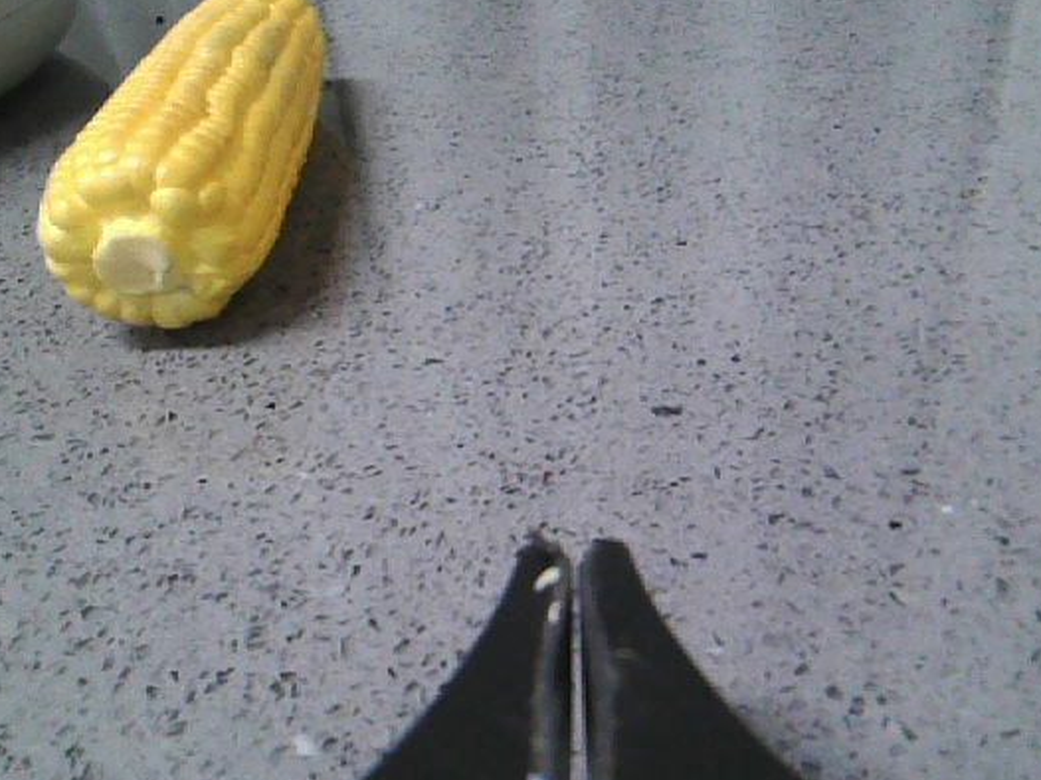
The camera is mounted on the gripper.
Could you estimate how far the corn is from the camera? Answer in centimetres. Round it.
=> About 21 centimetres from the camera.
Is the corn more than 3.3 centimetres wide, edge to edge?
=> yes
